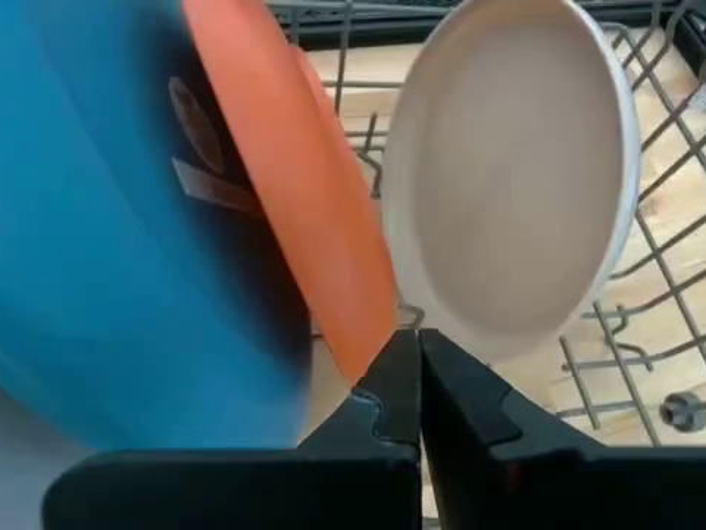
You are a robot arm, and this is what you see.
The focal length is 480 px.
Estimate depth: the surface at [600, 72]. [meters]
~0.188 m

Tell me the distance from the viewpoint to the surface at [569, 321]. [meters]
~0.192 m

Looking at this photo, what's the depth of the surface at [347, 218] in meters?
~0.150 m

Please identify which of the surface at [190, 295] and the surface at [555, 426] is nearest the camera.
the surface at [555, 426]

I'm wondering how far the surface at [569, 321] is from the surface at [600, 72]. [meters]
~0.102 m

